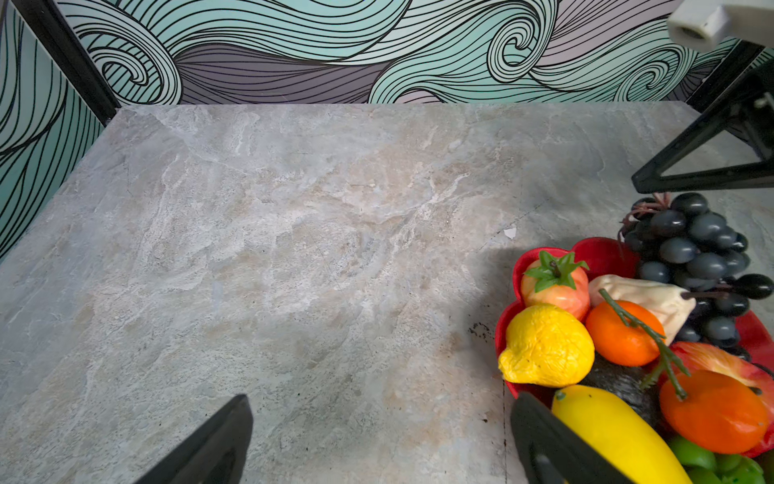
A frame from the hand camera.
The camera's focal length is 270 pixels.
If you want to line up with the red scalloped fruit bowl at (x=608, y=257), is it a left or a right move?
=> Right for the red scalloped fruit bowl at (x=608, y=257).
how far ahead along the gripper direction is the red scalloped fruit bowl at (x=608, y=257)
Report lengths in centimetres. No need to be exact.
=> 18cm from the fingertips.
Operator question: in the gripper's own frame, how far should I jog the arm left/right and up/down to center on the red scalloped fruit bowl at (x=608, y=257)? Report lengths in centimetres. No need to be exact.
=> Go 23cm to the right and 5cm down.
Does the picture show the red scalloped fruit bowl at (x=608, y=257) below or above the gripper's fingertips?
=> The red scalloped fruit bowl at (x=608, y=257) appears above the gripper's fingertips in the picture.
